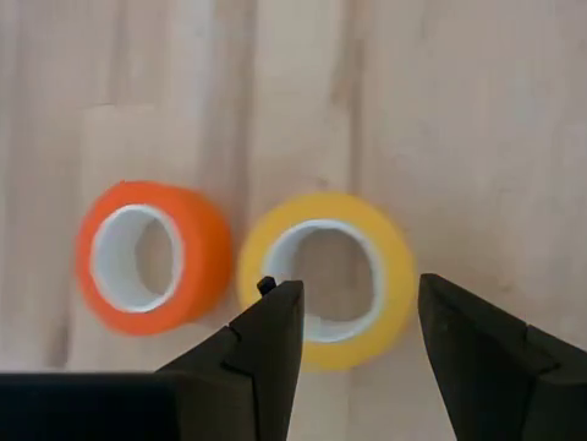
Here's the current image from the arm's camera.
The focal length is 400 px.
Camera distance of the orange tape roll at <154, 256>?
=> around 7.2 in
Camera distance of the yellow tape roll at <327, 281>?
=> around 6.3 in
How far does the yellow tape roll at <327, 281> sit to either side of the jaws?
=> 0.3 in left
In the photo, does the orange tape roll at <154, 256> appear to the left of the hand? Reply YES or NO.
=> YES
